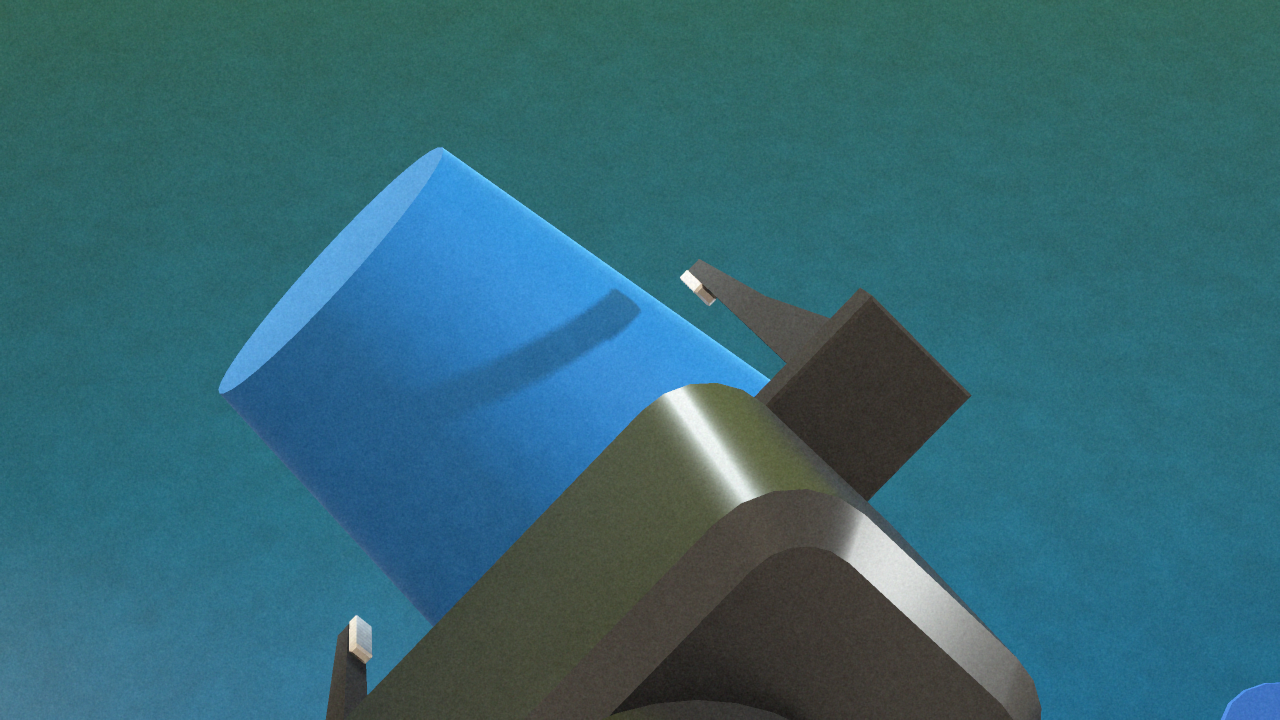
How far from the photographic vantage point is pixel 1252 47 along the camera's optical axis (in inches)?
113.98

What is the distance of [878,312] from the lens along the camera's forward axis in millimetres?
202

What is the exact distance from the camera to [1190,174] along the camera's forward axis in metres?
2.57

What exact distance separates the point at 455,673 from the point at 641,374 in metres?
0.12

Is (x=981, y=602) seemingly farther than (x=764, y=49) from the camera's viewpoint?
No

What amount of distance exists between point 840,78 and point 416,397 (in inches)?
102.32

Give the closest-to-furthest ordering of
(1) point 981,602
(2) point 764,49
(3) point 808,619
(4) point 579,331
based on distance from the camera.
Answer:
(3) point 808,619 < (4) point 579,331 < (1) point 981,602 < (2) point 764,49

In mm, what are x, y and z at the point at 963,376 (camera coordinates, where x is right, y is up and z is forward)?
(444, -23, 2178)

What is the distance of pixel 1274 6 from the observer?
301.8 cm

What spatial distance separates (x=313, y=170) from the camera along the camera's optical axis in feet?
8.39

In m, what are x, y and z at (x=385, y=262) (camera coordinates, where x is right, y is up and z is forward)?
(-0.044, 0.017, 0.275)

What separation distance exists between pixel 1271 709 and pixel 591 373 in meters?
0.29

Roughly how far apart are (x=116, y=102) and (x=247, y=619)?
4.034 ft

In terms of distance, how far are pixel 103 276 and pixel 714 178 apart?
3.113ft

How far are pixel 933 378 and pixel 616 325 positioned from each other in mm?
97

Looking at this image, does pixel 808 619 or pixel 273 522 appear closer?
pixel 808 619

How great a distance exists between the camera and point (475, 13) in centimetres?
296.9

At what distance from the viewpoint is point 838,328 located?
20.3cm

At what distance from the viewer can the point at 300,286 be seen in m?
0.32

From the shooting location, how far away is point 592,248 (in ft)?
7.87

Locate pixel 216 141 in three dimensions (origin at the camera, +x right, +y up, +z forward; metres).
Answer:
(-0.699, 0.361, 2.620)

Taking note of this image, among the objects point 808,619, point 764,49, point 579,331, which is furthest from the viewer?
point 764,49
